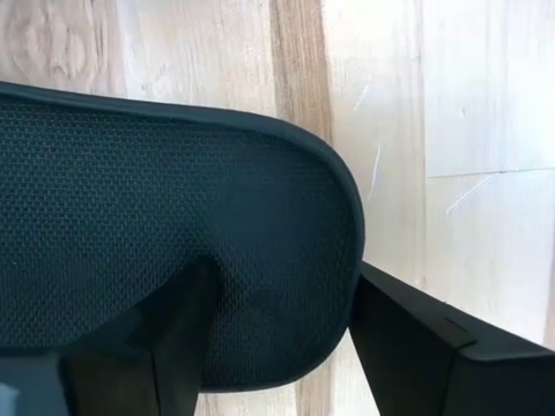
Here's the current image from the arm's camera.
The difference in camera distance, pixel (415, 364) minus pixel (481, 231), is -43 millimetres.
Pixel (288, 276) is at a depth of 100 millimetres.
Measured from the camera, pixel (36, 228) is 90 millimetres away.
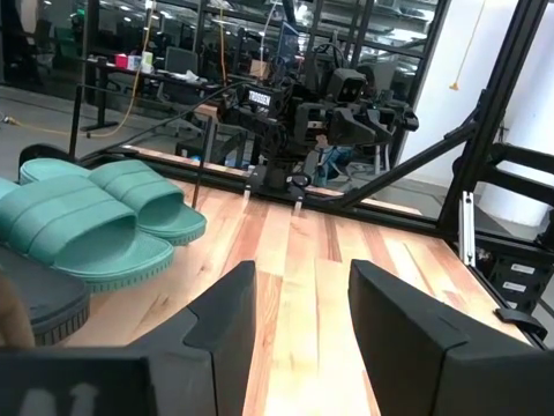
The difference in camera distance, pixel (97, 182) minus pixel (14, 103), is -4185 millimetres.
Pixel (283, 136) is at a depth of 704 millimetres.
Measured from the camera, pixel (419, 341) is 66 millimetres away.
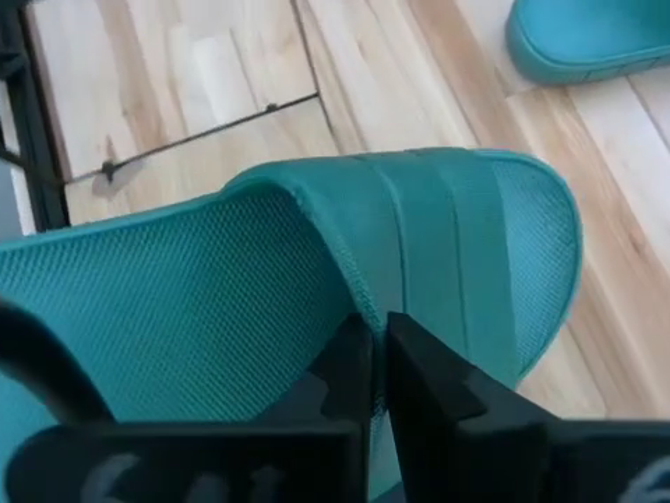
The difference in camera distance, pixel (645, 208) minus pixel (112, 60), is -79 millimetres.
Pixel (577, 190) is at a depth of 324 millimetres.
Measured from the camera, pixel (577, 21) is 318 millimetres away.
